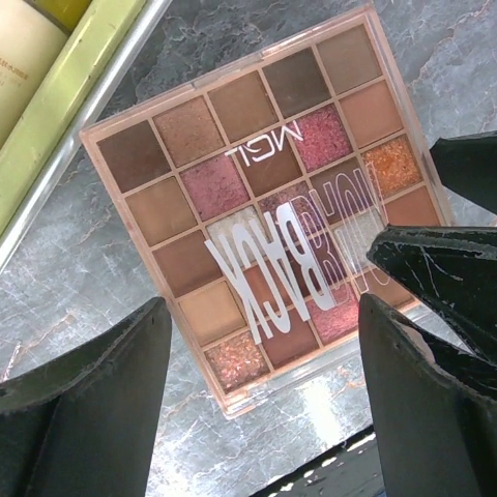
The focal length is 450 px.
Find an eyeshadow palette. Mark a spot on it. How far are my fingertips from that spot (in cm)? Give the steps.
Where the fingertips would meet: at (265, 306), depth ≈ 14.9 cm
Eyeshadow palette: at (265, 165), depth ≈ 14.6 cm
Ahead = object depth − fingertip depth = 14.6 − 14.9 = -0.3 cm
Right of the fingertips ≈ 0.0 cm
Down from the fingertips ≈ -4.6 cm
Straight-line distance = √(ahead² + right² + down²) = √((-0.3)² + 0.0² + (-4.6)²) = 4.6 cm
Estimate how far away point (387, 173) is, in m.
0.151
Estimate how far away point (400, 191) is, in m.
0.153
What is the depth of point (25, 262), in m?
0.210
